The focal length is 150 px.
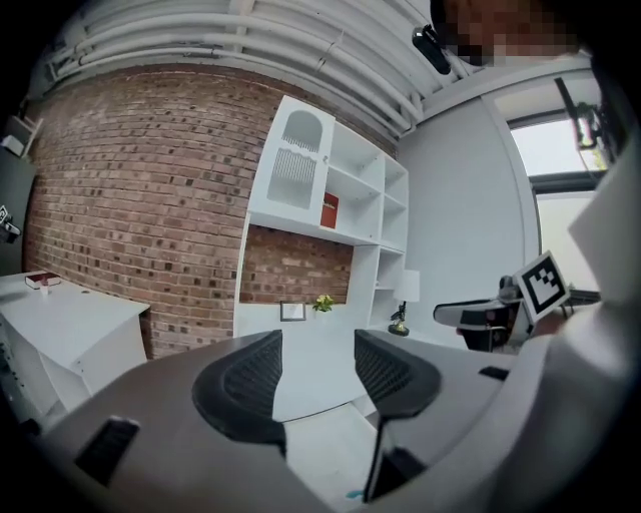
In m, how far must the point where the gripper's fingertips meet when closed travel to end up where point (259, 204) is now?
0.545

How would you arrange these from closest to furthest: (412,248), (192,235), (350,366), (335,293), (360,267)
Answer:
(350,366)
(192,235)
(360,267)
(335,293)
(412,248)

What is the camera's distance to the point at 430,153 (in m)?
1.137

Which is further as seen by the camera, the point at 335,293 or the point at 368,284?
the point at 335,293

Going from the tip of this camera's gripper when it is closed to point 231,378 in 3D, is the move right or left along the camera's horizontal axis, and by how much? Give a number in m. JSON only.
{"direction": "left", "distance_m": 0.044}

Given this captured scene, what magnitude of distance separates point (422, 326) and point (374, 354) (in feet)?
4.506

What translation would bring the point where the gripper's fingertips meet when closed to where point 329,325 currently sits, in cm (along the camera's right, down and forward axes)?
(4.5, 35.6, 73.1)

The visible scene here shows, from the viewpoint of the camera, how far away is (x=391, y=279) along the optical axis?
1037 millimetres

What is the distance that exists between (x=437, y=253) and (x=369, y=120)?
1.503 metres

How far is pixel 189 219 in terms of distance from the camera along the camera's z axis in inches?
26.10

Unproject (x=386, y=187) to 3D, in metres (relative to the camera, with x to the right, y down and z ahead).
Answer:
(0.568, -0.582, 1.177)

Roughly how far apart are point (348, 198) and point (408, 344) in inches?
42.02

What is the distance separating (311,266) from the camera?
1.002 metres

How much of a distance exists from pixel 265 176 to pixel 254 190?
75 mm

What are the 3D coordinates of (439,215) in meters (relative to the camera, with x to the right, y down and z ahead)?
(1.008, -0.336, 1.066)

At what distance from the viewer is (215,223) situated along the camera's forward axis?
0.730 meters

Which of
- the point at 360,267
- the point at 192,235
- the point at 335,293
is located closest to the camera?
the point at 192,235

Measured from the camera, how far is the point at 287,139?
0.573 metres

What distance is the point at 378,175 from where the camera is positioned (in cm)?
89.9

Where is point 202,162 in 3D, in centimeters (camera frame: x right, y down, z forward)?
(-67.9, -53.9, 66.7)

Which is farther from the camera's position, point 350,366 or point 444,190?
point 444,190

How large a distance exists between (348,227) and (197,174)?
3.299 feet

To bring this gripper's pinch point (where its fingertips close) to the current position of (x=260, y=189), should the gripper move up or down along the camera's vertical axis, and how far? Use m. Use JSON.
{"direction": "up", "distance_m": 0.307}

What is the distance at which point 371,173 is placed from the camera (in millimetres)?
959

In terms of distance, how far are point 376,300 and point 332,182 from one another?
2.982ft

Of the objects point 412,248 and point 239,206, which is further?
point 412,248

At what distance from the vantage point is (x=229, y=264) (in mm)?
773
